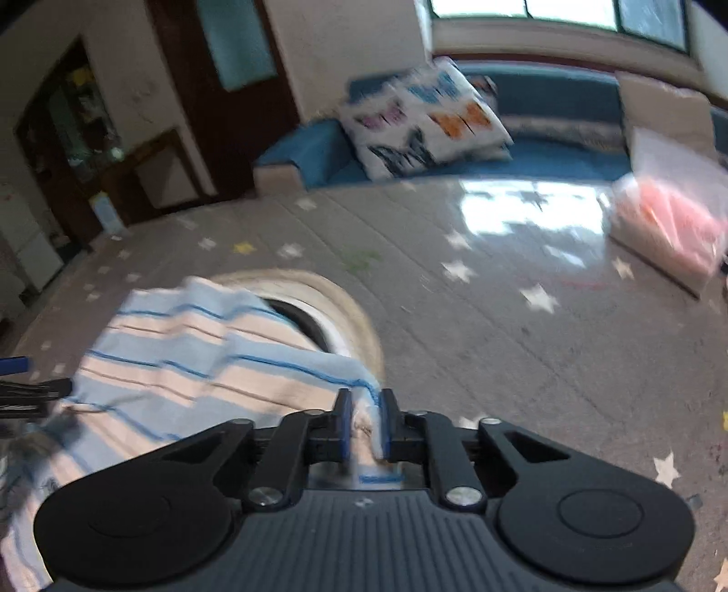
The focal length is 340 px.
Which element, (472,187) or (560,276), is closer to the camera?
(560,276)

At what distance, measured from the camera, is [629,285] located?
21.8 cm

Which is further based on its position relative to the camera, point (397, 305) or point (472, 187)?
point (472, 187)

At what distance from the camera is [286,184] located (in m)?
1.133

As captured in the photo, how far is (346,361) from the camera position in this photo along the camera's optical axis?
7.85 inches

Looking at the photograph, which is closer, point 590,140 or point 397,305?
point 397,305

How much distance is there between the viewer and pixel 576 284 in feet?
0.769

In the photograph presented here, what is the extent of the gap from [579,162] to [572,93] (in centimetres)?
39.7

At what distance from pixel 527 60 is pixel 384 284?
1.913 meters

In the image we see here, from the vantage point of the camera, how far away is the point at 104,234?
10.170 feet

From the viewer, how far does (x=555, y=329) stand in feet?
0.694

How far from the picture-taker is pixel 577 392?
175mm

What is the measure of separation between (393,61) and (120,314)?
1728mm

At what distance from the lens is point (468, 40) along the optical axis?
149.6cm

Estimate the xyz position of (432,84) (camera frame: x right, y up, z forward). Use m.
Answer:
(0.294, 0.968, 1.152)

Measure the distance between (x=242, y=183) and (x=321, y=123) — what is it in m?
1.207

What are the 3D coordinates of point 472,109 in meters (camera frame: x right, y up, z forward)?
(0.440, 0.827, 1.120)

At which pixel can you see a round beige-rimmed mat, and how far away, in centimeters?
[332, 296], 28.8 centimeters
